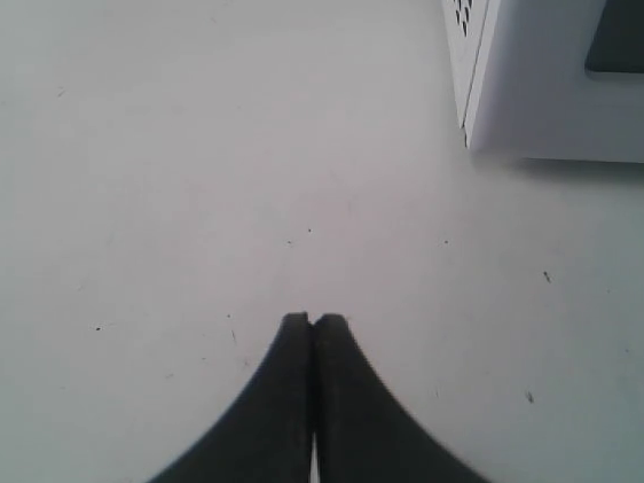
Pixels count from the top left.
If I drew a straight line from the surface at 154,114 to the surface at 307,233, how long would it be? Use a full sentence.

The segment joining the surface at 154,114 and the surface at 307,233 has a length of 7.0in.

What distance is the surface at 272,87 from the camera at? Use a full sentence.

In camera coordinates, the surface at 272,87 has a depth of 17.8in.

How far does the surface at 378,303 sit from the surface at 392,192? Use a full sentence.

Measured point to point, the surface at 392,192 and the surface at 378,303 are 3.6in apart.

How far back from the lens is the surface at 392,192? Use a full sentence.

From where the picture was taken, the surface at 392,192 is about 14.2in away.

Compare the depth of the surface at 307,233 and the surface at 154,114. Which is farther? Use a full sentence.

In this photo, of the surface at 307,233 and the surface at 154,114, the more distant one is the surface at 154,114.

